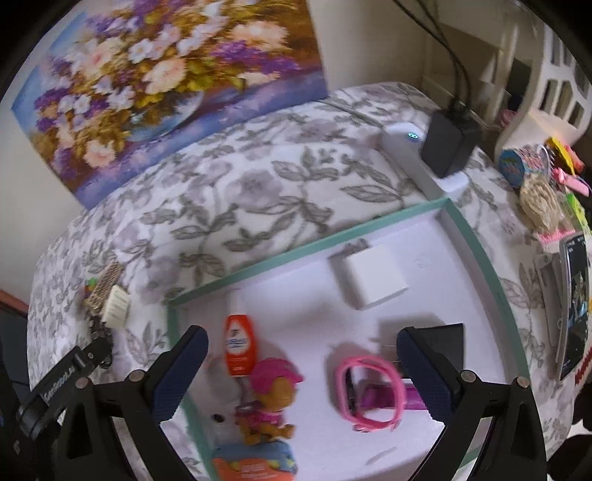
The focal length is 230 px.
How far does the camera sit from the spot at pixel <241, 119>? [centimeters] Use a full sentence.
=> The camera is separated from the spot at pixel <241, 119> by 32 centimeters.
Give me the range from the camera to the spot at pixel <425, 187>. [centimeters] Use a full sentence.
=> The spot at pixel <425, 187> is at a depth of 21 centimeters.
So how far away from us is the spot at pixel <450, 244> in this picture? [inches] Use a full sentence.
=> Along the camera's viewing axis, the spot at pixel <450, 244> is 7 inches out.
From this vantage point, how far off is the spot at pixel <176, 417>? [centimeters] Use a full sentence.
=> From the lens, the spot at pixel <176, 417> is about 17 centimeters away.
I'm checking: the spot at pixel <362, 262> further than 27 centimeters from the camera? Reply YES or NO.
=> NO
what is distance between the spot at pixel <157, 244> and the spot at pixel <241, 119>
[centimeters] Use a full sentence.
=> The vector from the spot at pixel <157, 244> to the spot at pixel <241, 119> has a length of 24 centimeters.
